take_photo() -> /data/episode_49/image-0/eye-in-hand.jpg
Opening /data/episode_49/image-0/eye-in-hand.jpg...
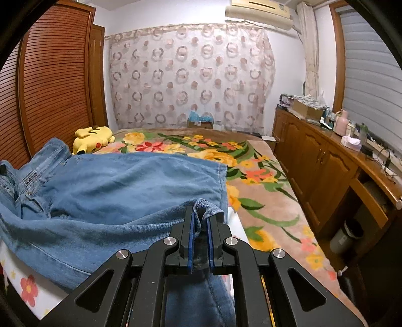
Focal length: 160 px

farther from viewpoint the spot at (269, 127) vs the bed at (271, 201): The spot at (269, 127).
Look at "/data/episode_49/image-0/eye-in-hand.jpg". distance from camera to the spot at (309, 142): 1.1 metres.
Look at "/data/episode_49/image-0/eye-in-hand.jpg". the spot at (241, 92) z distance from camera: 1.6 metres.
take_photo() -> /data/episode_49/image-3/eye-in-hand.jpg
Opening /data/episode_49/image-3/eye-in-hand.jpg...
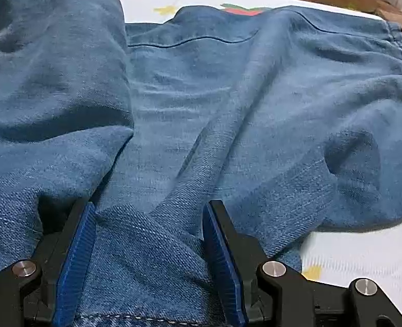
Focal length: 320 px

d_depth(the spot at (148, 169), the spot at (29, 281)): 0.1 metres.
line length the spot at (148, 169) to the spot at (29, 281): 0.1 metres.
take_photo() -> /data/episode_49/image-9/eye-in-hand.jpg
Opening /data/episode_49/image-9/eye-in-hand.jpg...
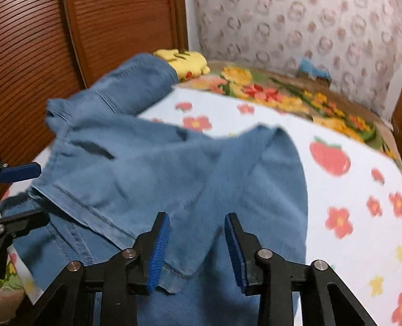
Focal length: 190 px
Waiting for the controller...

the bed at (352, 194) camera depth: 0.2 metres.
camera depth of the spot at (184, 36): 1.1 metres.
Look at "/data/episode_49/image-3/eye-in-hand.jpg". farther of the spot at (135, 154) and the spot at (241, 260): The spot at (135, 154).
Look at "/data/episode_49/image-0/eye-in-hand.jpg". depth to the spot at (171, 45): 1.4 metres.
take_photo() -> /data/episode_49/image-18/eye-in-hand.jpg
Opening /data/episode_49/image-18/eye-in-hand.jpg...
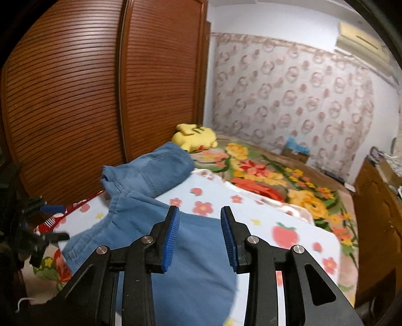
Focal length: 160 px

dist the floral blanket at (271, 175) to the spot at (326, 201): 0.5 metres.
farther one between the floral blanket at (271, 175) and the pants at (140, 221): The floral blanket.
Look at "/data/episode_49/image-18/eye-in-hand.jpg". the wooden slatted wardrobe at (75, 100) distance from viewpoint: 0.5 metres.
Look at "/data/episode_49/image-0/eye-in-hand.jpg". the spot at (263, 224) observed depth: 0.5 metres.
